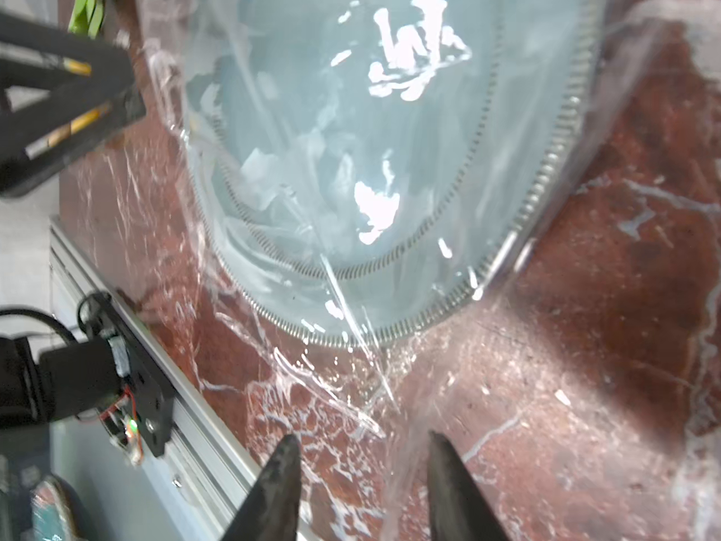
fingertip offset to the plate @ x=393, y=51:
11 mm right, 82 mm up, 99 mm forward
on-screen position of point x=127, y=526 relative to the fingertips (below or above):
below
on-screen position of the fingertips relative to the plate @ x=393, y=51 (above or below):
below
